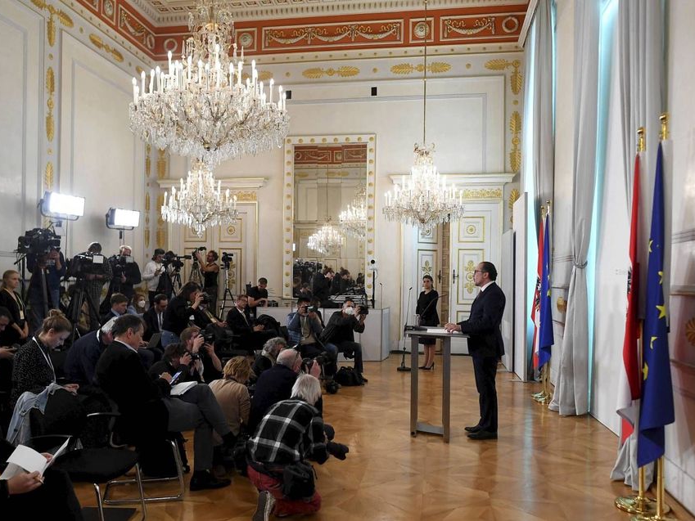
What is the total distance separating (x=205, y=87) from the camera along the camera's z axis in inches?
237

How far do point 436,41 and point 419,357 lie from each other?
20.2ft

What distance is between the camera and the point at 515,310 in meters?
9.75

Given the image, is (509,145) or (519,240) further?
(509,145)

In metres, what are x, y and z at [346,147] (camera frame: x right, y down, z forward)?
(-0.02, -2.28, 12.12)

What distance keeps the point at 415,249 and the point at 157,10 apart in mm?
7136

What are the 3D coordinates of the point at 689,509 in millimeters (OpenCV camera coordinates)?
(2206, 1612, 3977)

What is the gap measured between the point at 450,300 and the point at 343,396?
15.5 ft

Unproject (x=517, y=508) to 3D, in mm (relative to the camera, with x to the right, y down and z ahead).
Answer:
(1109, 1619, 3967)

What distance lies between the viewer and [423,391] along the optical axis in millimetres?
7906

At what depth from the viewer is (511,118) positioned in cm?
1169

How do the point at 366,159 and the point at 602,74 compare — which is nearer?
the point at 602,74

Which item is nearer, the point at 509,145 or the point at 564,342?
the point at 564,342

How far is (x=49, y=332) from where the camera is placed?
13.4ft

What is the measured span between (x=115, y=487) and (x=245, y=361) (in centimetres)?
128

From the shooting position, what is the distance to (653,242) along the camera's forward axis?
3710 millimetres

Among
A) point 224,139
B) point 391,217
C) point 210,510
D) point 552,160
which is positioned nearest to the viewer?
point 210,510

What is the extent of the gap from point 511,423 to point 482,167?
6.53 metres

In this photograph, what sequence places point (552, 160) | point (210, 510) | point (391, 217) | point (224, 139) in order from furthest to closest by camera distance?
point (391, 217) > point (552, 160) > point (224, 139) > point (210, 510)

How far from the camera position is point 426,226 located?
10071 mm

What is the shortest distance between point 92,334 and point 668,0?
5039 mm

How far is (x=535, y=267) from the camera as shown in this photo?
9.56 metres

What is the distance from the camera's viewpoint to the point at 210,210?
952cm
